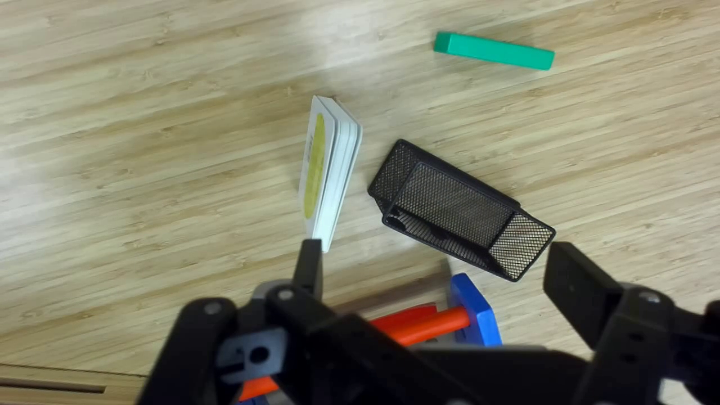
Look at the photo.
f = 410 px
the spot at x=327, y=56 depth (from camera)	12.9 inches
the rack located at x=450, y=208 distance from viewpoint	15.4 inches
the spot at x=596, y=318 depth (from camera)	5.0 inches
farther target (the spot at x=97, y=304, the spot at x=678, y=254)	the spot at x=678, y=254
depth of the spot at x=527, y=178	16.0 inches
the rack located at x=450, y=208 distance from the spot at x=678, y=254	11.7 inches
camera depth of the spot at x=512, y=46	12.7 inches
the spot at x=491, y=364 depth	3.6 inches
